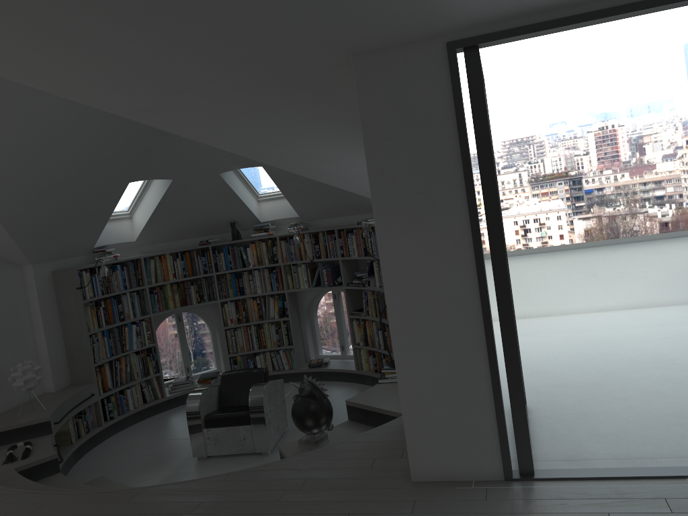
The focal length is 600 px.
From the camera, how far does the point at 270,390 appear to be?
608 cm

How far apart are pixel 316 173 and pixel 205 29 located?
1.80 meters

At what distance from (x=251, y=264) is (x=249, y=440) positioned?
286 centimetres

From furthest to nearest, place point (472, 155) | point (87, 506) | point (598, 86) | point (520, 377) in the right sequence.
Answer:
point (472, 155) > point (598, 86) > point (87, 506) > point (520, 377)

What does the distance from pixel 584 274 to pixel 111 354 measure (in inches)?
223

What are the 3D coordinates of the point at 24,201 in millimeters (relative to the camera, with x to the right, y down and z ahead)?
(-2939, -352, 5479)

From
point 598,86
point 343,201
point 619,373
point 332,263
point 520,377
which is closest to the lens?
point 520,377

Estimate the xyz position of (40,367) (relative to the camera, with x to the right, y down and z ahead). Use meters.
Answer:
(-3.11, 1.31, 6.11)

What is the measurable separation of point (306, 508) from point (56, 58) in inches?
111

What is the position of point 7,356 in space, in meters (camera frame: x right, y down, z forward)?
(-3.61, 1.25, 6.38)

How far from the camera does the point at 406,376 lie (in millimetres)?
3386

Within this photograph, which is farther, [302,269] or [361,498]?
[302,269]

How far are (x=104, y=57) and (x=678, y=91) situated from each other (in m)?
17.3

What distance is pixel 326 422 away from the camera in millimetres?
4477

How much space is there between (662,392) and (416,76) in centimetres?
288

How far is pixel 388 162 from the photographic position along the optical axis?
10.8 feet

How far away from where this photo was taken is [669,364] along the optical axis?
15.6 feet

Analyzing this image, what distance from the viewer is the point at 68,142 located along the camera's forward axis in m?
5.18

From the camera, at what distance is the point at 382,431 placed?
425 cm

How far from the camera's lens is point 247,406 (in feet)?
20.5

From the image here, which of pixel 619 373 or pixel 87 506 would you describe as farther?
pixel 619 373

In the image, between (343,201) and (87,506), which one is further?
(343,201)

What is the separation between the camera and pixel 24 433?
227 inches
